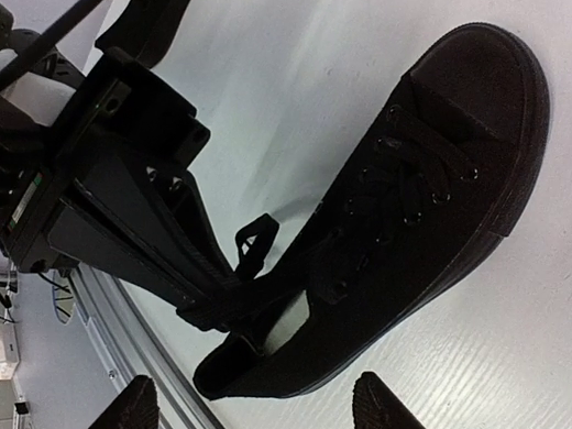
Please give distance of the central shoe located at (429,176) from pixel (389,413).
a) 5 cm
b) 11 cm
b
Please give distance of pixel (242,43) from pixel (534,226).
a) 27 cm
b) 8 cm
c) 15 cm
a
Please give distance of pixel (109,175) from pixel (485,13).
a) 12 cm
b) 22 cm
b
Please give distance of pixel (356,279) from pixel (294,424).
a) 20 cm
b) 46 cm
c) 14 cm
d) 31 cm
c
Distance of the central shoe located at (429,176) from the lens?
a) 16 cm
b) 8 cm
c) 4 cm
a
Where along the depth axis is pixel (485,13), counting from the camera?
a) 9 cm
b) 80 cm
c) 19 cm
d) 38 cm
c
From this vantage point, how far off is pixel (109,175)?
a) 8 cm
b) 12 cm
b
